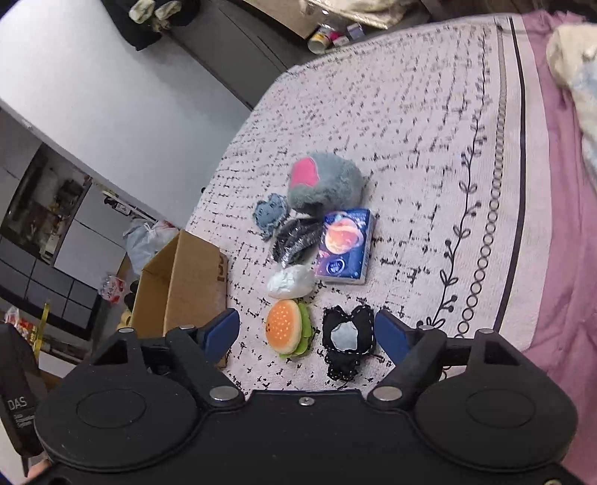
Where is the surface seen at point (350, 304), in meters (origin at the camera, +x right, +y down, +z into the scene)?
(0.043, 0.057, 0.263)

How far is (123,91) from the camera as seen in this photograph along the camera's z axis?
1099 mm

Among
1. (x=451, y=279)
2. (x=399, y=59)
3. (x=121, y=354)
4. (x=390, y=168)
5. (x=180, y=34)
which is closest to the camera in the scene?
(x=121, y=354)

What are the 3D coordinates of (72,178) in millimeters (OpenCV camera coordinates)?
(-2284, -654, 1948)

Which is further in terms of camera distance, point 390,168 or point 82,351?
point 82,351

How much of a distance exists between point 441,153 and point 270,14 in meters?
0.81

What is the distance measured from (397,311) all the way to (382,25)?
2.463 feet

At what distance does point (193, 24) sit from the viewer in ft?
3.54

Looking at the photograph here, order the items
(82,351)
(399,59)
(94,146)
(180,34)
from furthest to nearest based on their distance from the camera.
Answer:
(82,351), (180,34), (94,146), (399,59)

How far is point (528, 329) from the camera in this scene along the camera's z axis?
0.519ft

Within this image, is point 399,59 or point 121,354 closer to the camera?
point 121,354

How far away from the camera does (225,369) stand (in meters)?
0.33

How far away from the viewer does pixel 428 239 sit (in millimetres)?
242

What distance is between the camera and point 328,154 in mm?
289

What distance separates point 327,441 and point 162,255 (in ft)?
1.55

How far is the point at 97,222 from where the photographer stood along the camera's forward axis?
203.0 cm

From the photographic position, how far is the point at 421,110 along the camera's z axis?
0.32 m

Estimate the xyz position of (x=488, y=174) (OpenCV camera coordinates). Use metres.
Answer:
(0.177, -0.069, 0.224)

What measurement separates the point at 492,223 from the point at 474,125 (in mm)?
122

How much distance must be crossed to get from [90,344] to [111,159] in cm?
240.9

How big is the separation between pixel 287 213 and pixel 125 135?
4.378ft

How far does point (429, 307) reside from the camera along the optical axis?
216mm
